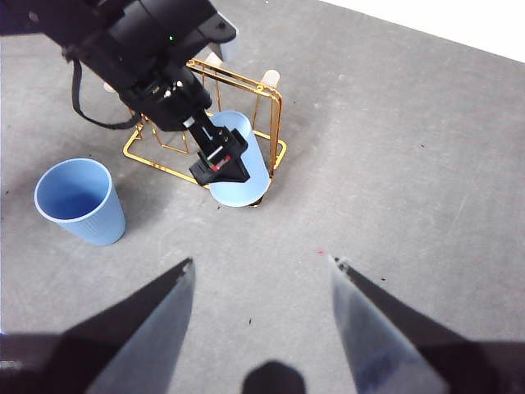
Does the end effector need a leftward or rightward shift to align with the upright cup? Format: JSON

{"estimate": "left"}

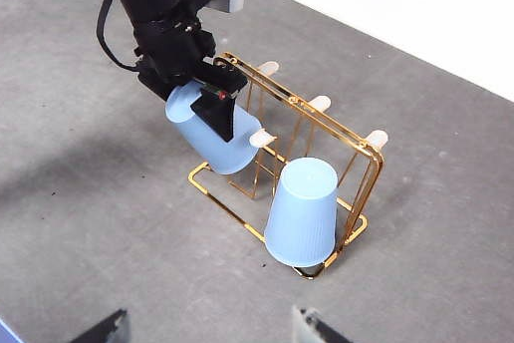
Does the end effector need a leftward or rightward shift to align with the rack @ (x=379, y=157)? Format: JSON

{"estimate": "right"}

